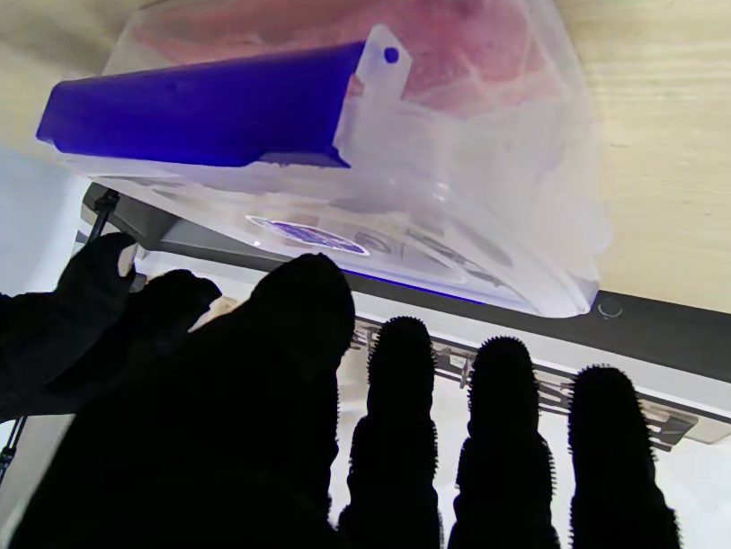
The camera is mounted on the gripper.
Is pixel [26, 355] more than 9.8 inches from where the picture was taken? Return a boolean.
false
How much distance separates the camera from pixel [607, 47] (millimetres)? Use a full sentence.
Measured from the camera, pixel [607, 47] is 159 millimetres away.
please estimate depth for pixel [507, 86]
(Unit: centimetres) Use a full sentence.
Pixel [507, 86] appears at a camera distance of 12.9 centimetres.
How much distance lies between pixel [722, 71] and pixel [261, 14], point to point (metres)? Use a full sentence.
The segment joining pixel [722, 71] and pixel [261, 14] has a length of 0.144 metres.
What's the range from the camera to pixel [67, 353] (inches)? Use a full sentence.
The z-distance from the camera to pixel [67, 353] is 6.7 inches.
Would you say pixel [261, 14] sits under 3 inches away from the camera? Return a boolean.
false
